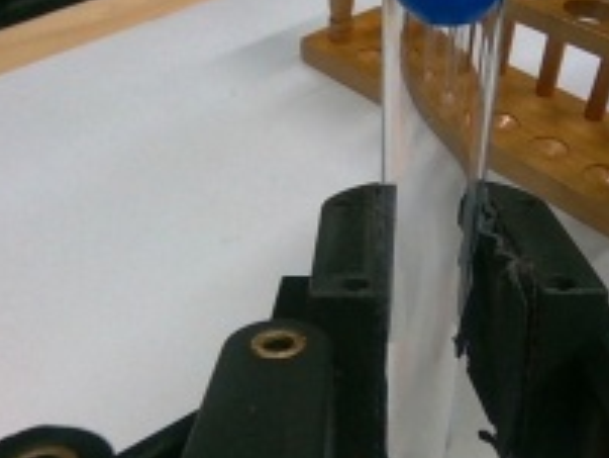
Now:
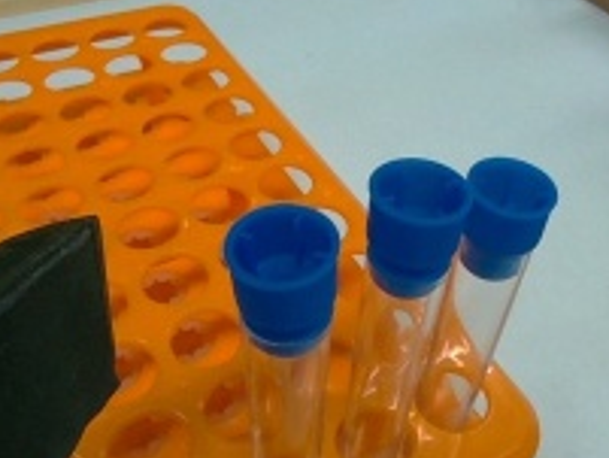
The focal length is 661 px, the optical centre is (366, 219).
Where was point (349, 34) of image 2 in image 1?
[10, 180]
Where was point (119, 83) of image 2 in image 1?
out of view
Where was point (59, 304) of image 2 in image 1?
on the gripper
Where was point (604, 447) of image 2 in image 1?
out of view
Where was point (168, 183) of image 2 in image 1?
out of view
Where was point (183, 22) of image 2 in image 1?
out of view
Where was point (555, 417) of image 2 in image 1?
out of view
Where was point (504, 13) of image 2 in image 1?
[213, 107]
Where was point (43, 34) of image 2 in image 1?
out of view
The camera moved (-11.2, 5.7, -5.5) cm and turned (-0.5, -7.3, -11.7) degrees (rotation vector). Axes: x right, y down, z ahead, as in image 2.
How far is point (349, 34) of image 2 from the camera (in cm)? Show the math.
Match in image 1: (10, 180)
Lens distortion: small
Corrected for the turn = (10, 180) rotated by (0.5, 7.3, 11.7) degrees = (126, 117)
Parallax in x = 126 - 349 = -223 px
Pixels from centre = 126 - 366 = -240 px
Depth = (focal length * move right - pixels from centre * move ahead) / parallax = (661 * (-11.2) - (-240) * (-5.5)) / (-223) = (-7403.2 - 1320) / (-223) = -8723.2 / (-223) = 39.1 cm
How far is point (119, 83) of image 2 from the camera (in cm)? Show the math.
Match in image 1: out of view, so can't triangulate
Depth ≈ 24.8 cm
